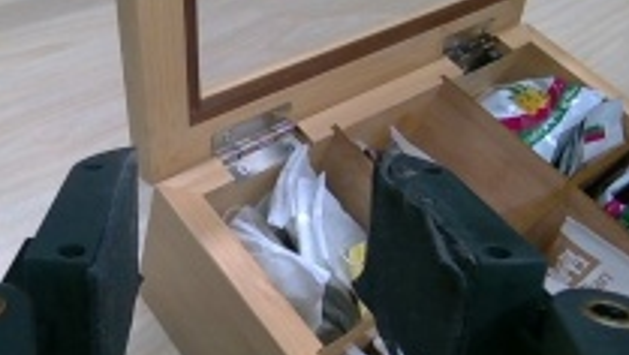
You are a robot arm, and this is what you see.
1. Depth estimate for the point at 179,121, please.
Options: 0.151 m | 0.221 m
0.221 m
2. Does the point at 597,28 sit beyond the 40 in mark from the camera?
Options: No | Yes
No
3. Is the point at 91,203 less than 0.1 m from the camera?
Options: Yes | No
Yes
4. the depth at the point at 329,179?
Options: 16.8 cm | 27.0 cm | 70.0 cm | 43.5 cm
27.0 cm
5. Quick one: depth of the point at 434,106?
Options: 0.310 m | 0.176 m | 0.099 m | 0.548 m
0.310 m
